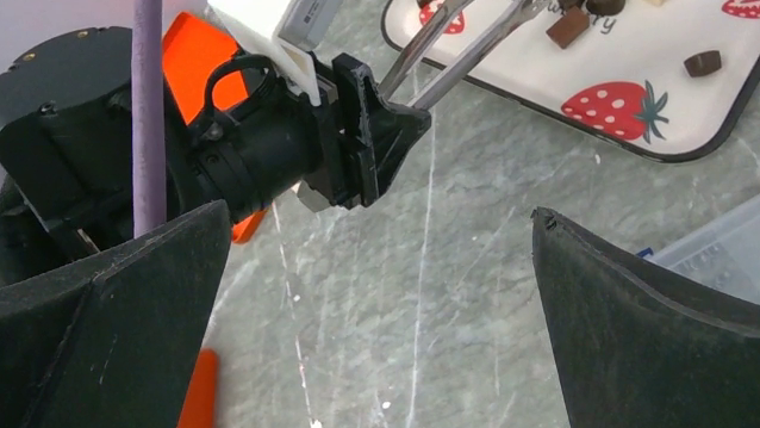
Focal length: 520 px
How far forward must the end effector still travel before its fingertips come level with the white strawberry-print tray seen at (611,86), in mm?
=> Around 258 mm forward.
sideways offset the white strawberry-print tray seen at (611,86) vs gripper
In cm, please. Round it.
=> Approximately 20 cm right.
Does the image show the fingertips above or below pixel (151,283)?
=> The fingertips appear above pixel (151,283) in the image.
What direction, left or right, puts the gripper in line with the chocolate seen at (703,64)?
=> For the chocolate seen at (703,64), it's right.
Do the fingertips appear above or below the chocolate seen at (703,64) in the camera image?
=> The fingertips appear below the chocolate seen at (703,64) in the camera image.
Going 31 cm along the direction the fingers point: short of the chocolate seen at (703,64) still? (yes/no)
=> No
